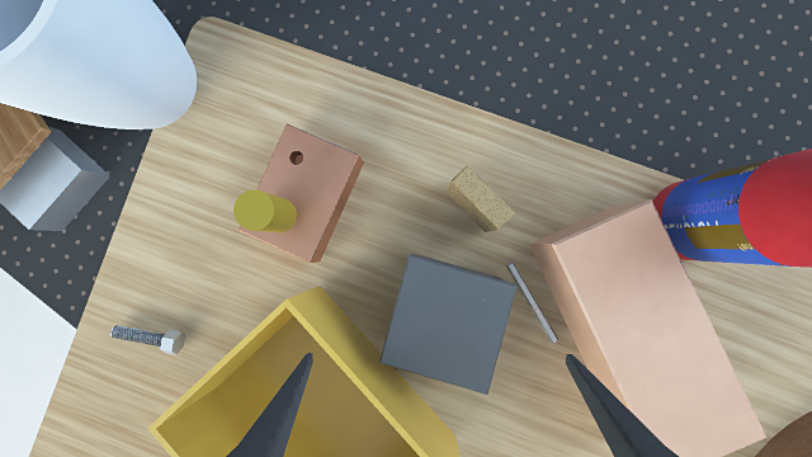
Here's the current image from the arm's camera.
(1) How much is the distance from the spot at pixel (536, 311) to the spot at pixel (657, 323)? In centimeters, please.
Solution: 7 cm
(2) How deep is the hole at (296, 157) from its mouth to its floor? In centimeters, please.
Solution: 1 cm
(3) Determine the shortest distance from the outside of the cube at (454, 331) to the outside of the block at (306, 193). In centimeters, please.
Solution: 5 cm
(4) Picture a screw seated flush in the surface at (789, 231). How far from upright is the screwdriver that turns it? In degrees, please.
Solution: 67°
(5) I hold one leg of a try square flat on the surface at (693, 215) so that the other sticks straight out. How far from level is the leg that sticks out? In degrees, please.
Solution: 0°
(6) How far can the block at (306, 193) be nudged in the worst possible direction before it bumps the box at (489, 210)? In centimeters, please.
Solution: 5 cm
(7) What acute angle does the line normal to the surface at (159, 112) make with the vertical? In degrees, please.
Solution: 79°
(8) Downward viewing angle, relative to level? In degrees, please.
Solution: 87°
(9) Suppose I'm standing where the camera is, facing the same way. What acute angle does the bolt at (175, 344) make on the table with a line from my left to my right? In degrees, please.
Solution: 10°
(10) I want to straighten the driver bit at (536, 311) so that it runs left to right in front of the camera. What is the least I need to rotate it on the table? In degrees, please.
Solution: 60°
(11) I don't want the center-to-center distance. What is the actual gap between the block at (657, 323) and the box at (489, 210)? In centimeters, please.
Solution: 2 cm
